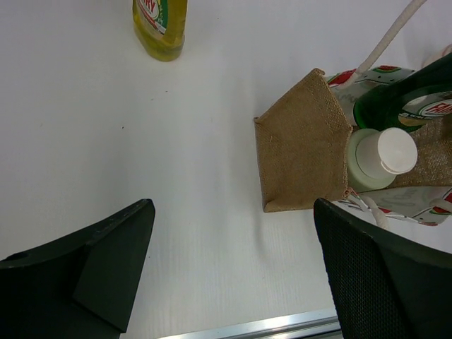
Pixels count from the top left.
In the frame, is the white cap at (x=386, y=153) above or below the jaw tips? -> above
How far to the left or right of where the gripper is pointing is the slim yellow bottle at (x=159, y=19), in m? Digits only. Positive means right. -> -0.085
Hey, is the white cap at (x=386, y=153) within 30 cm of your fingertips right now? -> yes
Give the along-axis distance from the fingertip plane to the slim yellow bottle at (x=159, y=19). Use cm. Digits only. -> 25.5
